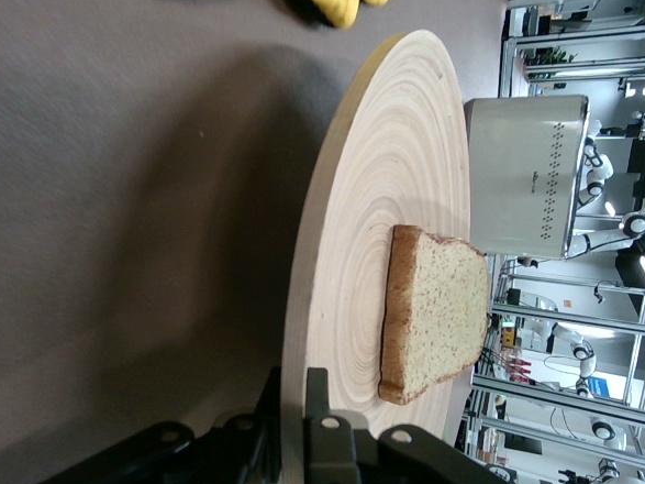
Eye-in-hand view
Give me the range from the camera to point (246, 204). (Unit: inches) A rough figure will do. 8 inches
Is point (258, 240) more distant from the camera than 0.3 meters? no
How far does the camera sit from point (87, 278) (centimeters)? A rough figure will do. 13 centimeters
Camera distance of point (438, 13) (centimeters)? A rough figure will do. 50 centimeters
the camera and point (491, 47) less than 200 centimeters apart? yes
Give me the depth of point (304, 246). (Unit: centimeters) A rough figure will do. 13 centimeters
